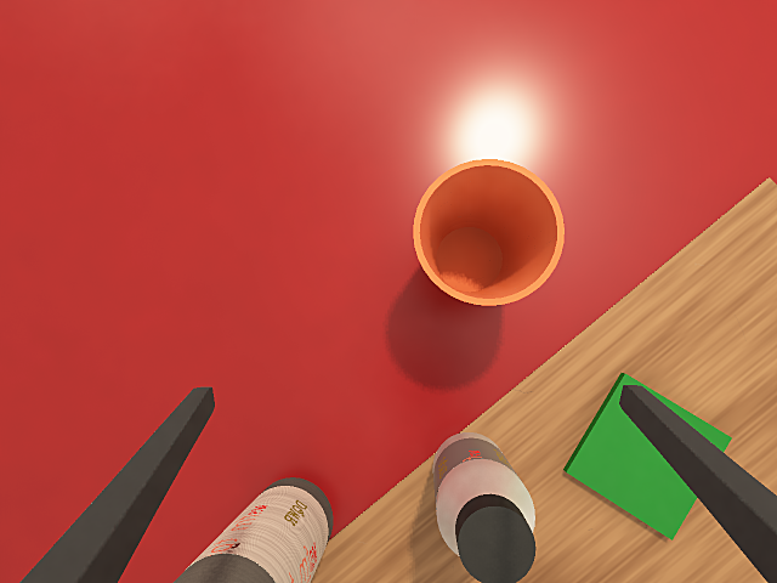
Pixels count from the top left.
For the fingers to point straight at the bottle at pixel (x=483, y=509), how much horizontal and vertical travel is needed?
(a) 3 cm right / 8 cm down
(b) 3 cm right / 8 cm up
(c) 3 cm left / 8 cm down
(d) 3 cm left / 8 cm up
a
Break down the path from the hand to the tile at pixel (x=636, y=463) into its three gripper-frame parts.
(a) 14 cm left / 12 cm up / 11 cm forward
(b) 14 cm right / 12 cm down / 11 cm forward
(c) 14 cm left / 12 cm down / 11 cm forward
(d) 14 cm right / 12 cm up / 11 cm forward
b
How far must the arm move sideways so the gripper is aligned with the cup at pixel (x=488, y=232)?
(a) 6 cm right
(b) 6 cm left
a
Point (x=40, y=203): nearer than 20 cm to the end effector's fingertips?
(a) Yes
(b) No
b
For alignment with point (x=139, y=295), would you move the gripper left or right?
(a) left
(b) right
a
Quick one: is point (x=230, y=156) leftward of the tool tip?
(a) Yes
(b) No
a
